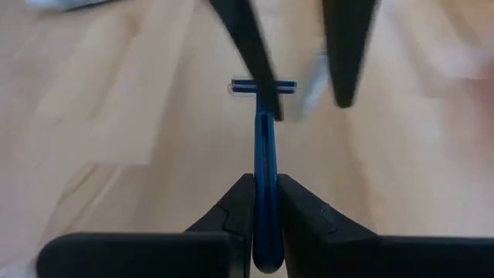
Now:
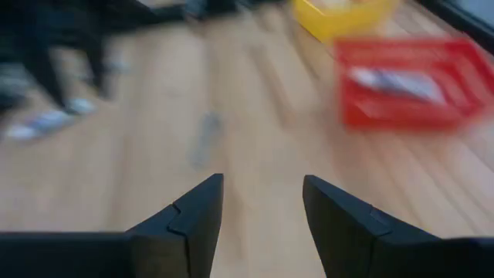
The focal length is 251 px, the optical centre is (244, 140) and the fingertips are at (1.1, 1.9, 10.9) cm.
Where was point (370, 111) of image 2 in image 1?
out of view
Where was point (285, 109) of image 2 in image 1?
[428, 70]
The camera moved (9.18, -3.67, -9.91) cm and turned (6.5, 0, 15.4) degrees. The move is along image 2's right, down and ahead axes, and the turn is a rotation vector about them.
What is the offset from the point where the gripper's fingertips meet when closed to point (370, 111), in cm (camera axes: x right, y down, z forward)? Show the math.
Match in image 1: out of view, so can't triangulate
Depth by eye ≈ 25.9 cm
Right of the camera = (x − centre x) × depth ÷ focal length = (370 − 244) × 25.9 ÷ 251 = 13.0 cm
Down from the camera = (y − centre y) × depth ÷ focal length = (111 − 140) × 25.9 ÷ 251 = -3.0 cm
From the fingertips = (right, down, depth) − fingertips = (13.0, -3.0, 25.9) − (1.1, 1.9, 10.9) = (11.9, -4.9, 15.0) cm
Between the fingers? no
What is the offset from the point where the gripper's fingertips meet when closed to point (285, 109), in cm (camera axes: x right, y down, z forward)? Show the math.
Match in image 1: (428, 70)
Lens distortion: small
Without the rotation = (428, 70) rotated by (-6.5, 0, -15.4) degrees = (401, 55)
Parallax in x = 401 − 285 = 116 px
Pixels from centre = 401 − 244 = 157 px
Depth = (focal length × move right − pixels from centre × move ahead) ÷ parallax = (251 × 9.18 − 157 × (-9.91)) ÷ 116 = (2304.18 − (-1555.87)) ÷ 116 = 3860.05 ÷ 116 = 33.3 cm
Right of the camera = (x − centre x) × depth ÷ focal length = (285 − 244) × 33.3 ÷ 251 = 5.4 cm
Down from the camera = (y − centre y) × depth ÷ focal length = (109 − 140) × 33.3 ÷ 251 = -4.1 cm
From the fingertips = (right, down, depth) − fingertips = (5.4, -4.1, 33.3) − (1.1, 1.9, 10.9) = (4.3, -6.0, 22.4) cm
Between the fingers? no
